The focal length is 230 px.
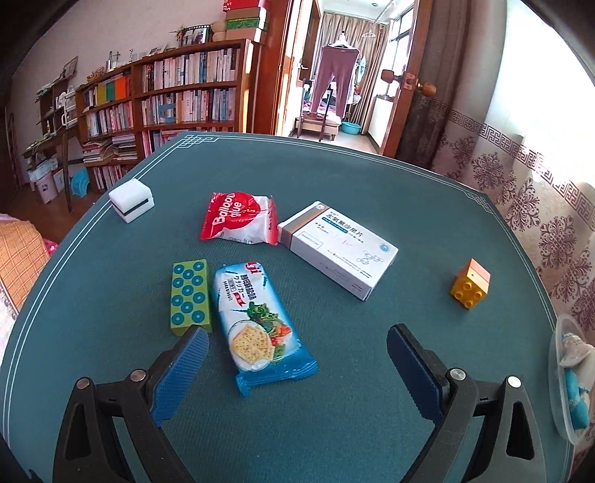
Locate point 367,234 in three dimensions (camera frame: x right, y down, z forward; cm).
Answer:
(6.7, -2.7, 21.8)

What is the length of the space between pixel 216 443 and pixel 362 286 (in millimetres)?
159

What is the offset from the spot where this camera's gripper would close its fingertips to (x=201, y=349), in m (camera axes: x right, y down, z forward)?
(-0.049, 0.010, -0.028)

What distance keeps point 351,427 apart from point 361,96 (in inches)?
185.17

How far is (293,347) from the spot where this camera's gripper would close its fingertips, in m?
0.019

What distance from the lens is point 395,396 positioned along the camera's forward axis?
0.445ft

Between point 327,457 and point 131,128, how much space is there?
1.867 meters

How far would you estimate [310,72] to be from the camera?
219.8cm

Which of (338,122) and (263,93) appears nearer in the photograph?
(263,93)

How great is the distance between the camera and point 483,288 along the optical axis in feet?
0.580

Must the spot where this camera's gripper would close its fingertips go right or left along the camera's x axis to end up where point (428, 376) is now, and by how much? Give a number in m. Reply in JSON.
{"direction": "right", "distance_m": 0.049}

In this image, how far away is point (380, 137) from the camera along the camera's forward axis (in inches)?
120.92

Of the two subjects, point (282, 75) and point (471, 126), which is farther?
point (282, 75)

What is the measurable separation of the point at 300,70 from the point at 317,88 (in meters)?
0.506

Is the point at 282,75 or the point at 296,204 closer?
the point at 296,204

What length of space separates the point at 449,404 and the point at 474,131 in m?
0.927

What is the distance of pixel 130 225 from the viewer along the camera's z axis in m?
0.213

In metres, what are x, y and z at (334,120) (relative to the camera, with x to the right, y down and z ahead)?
(0.488, -1.962, 2.732)

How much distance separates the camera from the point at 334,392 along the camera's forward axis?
136 mm

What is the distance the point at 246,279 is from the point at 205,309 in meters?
0.037

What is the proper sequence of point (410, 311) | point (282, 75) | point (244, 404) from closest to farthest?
point (244, 404) → point (410, 311) → point (282, 75)

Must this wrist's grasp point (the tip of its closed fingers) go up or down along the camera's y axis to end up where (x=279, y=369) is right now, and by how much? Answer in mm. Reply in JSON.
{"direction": "down", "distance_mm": 31}

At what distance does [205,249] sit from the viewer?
0.205 meters

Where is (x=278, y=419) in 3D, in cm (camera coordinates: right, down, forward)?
(-1.3, 9.9, 12.0)

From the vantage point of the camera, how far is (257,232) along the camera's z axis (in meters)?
0.206

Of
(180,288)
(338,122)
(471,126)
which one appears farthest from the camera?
(338,122)

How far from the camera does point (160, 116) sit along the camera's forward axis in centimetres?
107.2
